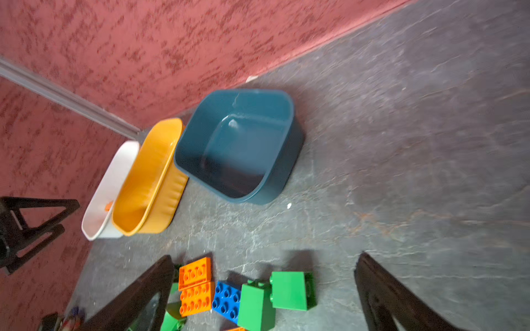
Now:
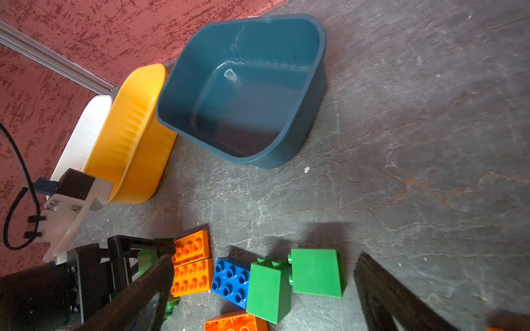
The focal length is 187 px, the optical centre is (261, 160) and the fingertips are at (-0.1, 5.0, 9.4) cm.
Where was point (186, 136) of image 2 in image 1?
[196, 179]
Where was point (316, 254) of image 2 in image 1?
[289, 276]
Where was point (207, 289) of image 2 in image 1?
[209, 308]
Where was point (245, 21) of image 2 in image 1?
[240, 90]
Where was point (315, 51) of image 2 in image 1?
[288, 116]
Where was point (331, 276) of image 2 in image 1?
[300, 294]
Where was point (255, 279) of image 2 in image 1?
[244, 297]
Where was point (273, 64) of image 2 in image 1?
[265, 118]
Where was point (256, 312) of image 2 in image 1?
[244, 325]
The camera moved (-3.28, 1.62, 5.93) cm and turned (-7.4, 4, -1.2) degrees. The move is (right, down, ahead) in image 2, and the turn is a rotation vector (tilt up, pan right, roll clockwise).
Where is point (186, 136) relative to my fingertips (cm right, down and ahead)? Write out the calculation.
Same point in image 1: (196, 179)
Lens distortion: small, but non-square pixels can throw off triangulation
Depth by eye ≈ 23.0 cm
Right of the camera ≈ -9.2 cm
Down from the camera ≈ -2.7 cm
Offset = (right, down, depth) - fingertips = (-9.2, -2.7, 23.0) - (-0.1, 5.0, 9.4) = (-9.1, -7.7, 13.6) cm
Would closing now pinch that exact spot? no
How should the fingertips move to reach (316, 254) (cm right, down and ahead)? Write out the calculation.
Same point in image 1: (289, 276)
Lens distortion: small
Without the rotation = (289, 276) rotated by (7.4, -4, 1.2) degrees = (272, 245)
Parallax in x = 272 - 316 = -44 px
Pixels from centre = 272 - 261 = 11 px
Depth = (focal length × move right - pixels from centre × move ahead) / parallax = (187 × (-3.28) - 11 × 5.93) / (-44) = (-613.36 - 65.23) / (-44) = -678.59 / (-44) = 15.4 cm
Right of the camera ≈ 4.5 cm
Down from the camera ≈ 7.3 cm
Offset = (right, down, depth) - fingertips = (4.5, 7.3, 15.4) - (-0.1, 5.0, 9.4) = (4.6, 2.3, 6.0) cm
Would closing now pinch that exact spot? no
